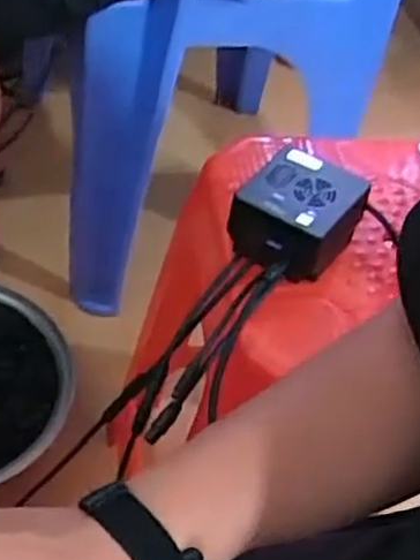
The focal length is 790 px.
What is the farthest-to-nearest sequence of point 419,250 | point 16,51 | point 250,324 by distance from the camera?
point 16,51, point 250,324, point 419,250

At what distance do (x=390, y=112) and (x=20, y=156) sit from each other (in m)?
0.748

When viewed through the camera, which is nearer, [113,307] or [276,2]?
[276,2]

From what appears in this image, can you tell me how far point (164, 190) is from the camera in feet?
4.188

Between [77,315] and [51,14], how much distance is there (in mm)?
379

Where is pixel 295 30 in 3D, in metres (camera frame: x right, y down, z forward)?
(0.090, -0.269, 0.953)

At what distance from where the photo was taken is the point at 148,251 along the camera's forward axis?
1.073 m

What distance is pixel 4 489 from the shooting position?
80.8 centimetres

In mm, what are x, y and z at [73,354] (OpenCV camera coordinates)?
(-177, 95, 1014)

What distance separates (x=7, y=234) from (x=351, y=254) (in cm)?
64.0

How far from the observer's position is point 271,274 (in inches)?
22.17

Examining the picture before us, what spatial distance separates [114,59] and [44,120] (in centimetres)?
21.6

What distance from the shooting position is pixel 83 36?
2.826 feet

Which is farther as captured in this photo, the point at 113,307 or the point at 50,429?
the point at 113,307

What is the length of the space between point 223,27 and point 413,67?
0.748 meters

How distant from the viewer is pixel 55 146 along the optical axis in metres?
1.137

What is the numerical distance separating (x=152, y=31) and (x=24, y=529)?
0.662m

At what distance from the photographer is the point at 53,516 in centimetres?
33.9

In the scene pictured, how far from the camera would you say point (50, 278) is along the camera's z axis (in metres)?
1.130

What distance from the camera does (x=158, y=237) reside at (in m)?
1.082

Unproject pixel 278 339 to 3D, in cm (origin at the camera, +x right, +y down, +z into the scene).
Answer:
(4.6, 4.1, 54.8)

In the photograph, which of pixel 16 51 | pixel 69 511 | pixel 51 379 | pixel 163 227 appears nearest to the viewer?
pixel 69 511

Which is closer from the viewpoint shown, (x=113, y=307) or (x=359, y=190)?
(x=359, y=190)
